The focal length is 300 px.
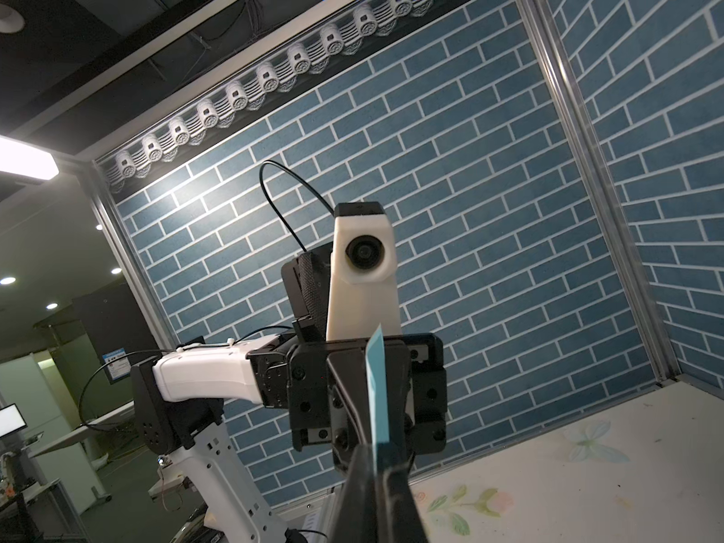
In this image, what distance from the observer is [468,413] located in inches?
27.20

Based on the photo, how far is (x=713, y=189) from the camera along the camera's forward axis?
426 millimetres

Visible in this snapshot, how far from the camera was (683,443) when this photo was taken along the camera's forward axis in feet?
1.506

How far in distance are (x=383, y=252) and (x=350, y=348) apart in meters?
0.055

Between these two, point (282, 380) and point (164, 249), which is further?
point (164, 249)

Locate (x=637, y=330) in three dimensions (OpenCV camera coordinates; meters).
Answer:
(0.598, 0.120, 0.645)

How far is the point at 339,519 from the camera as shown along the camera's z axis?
0.065 m

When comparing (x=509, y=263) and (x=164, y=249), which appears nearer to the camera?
(x=509, y=263)

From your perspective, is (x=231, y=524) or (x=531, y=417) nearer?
(x=231, y=524)

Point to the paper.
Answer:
(377, 385)

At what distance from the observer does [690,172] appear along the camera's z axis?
448 mm

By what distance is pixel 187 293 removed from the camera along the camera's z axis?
72.6 cm

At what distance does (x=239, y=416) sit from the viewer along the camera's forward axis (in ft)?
2.434

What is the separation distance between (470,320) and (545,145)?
0.372 meters

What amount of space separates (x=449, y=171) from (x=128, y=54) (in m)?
1.821

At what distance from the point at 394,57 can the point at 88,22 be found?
1915 millimetres

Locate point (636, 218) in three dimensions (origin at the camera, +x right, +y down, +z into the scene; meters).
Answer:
(0.529, -0.095, 0.579)

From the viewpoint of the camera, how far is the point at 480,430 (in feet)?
2.269
